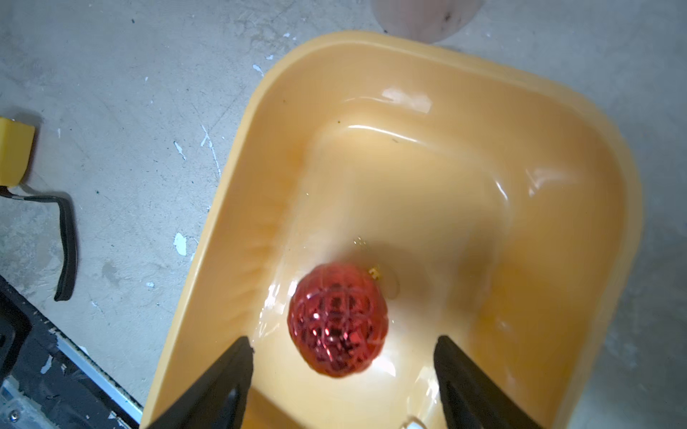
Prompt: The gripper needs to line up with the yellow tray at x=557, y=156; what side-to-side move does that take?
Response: 9.6 cm right

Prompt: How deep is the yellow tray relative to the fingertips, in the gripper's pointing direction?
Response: ~4.6 cm

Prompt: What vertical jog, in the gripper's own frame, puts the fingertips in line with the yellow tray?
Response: 6.1 cm up

